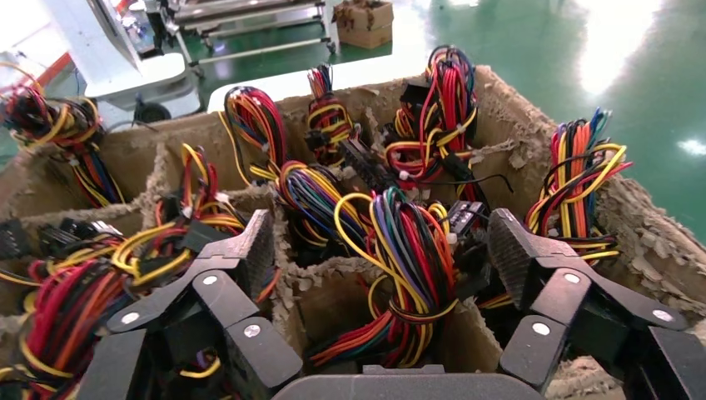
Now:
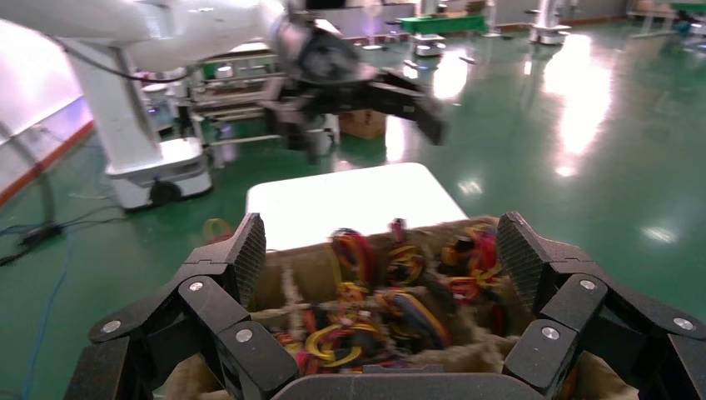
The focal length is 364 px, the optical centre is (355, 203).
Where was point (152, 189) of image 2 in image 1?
[136, 112]
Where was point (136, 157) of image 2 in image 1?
[114, 76]
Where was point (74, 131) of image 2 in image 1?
[58, 57]
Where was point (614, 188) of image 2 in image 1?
[654, 90]
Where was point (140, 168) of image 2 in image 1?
[120, 89]
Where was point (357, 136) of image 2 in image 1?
[359, 46]
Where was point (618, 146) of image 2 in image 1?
[665, 41]
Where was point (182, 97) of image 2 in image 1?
[154, 2]
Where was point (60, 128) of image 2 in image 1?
[41, 53]
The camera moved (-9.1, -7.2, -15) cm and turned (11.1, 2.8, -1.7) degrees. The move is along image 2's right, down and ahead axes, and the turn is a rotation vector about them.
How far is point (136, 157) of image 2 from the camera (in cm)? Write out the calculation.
In image 1: (114, 76)
Lens distortion: small
With the camera's turn undone = (114, 76) rotated by (-11.1, -2.8, 1.7) degrees = (103, 141)
Disparity in x = 103 - 136 = -33 px
Pixels from centre = 103 - 355 = -252 px
Depth = (focal length · move right - pixels from centre · move ahead) / disparity = (364 · (-9.1) - (-252) · (-15)) / (-33) = (-3312.4 - 3780) / (-33) = -7092.4 / (-33) = 214.9 cm
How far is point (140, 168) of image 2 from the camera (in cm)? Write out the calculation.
In image 1: (120, 89)
Lens distortion: small
With the camera's turn undone = (120, 89) rotated by (-11.1, -2.8, 1.7) degrees = (107, 153)
Disparity in x = 107 - 140 = -33 px
Pixels from centre = 107 - 355 = -248 px
Depth = (focal length · move right - pixels from centre · move ahead) / disparity = (364 · (-9.1) - (-248) · (-15)) / (-33) = (-3312.4 - 3720) / (-33) = -7032.4 / (-33) = 213.1 cm
